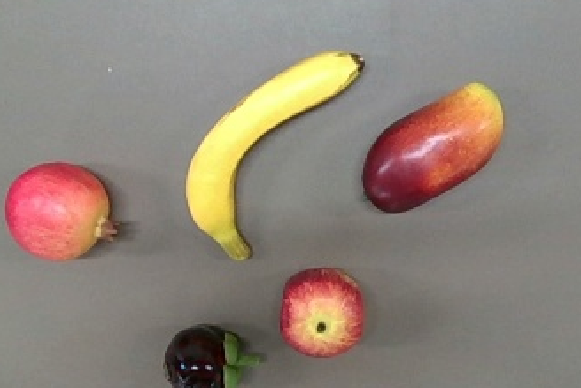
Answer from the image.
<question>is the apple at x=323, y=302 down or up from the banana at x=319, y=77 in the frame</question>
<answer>down</answer>
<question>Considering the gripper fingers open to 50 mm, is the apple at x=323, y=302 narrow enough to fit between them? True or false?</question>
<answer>false</answer>
